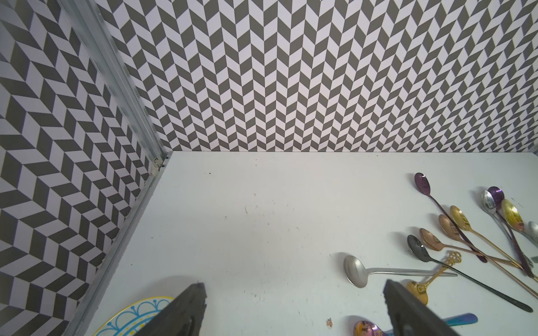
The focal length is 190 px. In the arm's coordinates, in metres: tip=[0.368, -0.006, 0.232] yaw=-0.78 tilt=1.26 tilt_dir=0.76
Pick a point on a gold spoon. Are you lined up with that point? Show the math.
Gold spoon: pixel (449, 229)
Going straight down, the gripper lands: below the picture
Error right in the picture ≈ 0.354 m
Error up in the picture ≈ 0.171 m
Picture right, in the arm's axes = (cos(yaw), sin(yaw)) = (cos(-0.78), sin(-0.78)) = (0.711, -0.703)
Picture up, in the arm's axes = (-sin(yaw), cos(yaw)) = (0.703, 0.711)
Move = error right × picture right + error up × picture up = 0.354 × (0.711, -0.703) + 0.171 × (0.703, 0.711) = (0.372, -0.127) m
New position = tip + move = (0.368, -0.006) + (0.372, -0.127) = (0.740, -0.133) m
Distance to move = √(0.372² + (-0.127)²) = 0.393 m
Lined up (within 0.02 m)? 0.393 ≥ 0.02, so no
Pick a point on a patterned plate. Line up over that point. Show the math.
Patterned plate: pixel (131, 319)
Going straight down, the gripper lands: below the picture
Error right in the picture ≈ -0.196 m
Error up in the picture ≈ 0.027 m
Picture right, in the arm's axes = (cos(yaw), sin(yaw)) = (cos(-0.78), sin(-0.78)) = (0.711, -0.703)
Picture up, in the arm's axes = (-sin(yaw), cos(yaw)) = (0.703, 0.711)
Move = error right × picture right + error up × picture up = -0.196 × (0.711, -0.703) + 0.027 × (0.703, 0.711) = (-0.120, 0.157) m
New position = tip + move = (0.368, -0.006) + (-0.120, 0.157) = (0.248, 0.151) m
Distance to move = √((-0.120)² + 0.157²) = 0.198 m
Lined up to begin with (within 0.02 m)? 0.198 ≥ 0.02, so no
